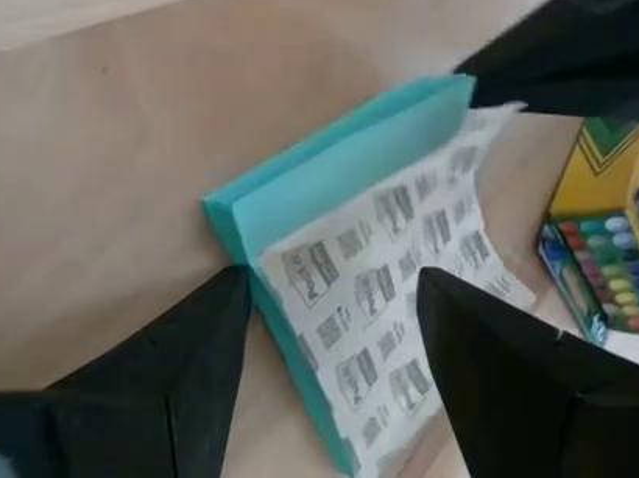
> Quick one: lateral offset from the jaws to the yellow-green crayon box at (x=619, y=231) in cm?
Best guess: 11.1 cm right.
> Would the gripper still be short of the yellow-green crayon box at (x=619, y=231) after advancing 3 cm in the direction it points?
Yep.
